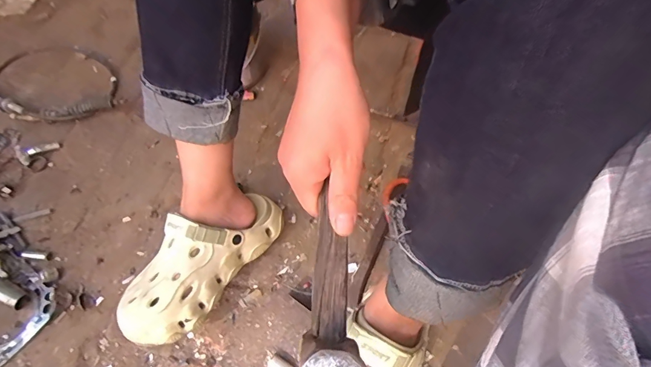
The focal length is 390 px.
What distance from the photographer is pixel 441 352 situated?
21.19 inches

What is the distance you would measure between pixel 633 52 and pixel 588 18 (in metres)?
0.02

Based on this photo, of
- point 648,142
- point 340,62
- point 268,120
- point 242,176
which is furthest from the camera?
point 268,120

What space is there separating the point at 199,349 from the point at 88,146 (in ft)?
1.32

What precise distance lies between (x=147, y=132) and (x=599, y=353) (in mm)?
699

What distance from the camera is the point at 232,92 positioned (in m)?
0.45

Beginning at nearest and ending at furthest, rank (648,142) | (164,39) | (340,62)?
1. (648,142)
2. (340,62)
3. (164,39)

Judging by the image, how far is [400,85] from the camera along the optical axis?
84.8 cm

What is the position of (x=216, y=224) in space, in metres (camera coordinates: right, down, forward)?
(-0.149, 0.056, 0.534)

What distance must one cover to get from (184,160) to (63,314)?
27.4 centimetres

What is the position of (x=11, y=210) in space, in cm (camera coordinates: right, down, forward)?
(-48.4, 4.2, 59.5)

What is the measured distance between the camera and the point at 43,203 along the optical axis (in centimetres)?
61.1

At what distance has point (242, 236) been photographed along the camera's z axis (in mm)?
541

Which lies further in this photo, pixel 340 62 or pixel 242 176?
pixel 242 176

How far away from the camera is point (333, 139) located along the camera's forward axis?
26.8 cm

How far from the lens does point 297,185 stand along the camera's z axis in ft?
0.96

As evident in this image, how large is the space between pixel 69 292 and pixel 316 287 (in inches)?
17.40

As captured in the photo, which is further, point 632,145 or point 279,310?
point 279,310

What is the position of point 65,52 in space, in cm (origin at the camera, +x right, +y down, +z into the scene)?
(-50.7, -25.5, 75.8)

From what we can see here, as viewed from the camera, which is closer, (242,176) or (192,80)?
(192,80)

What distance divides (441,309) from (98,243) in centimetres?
51.9

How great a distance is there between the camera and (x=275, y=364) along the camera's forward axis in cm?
45.7

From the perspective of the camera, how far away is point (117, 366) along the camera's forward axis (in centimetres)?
50.8
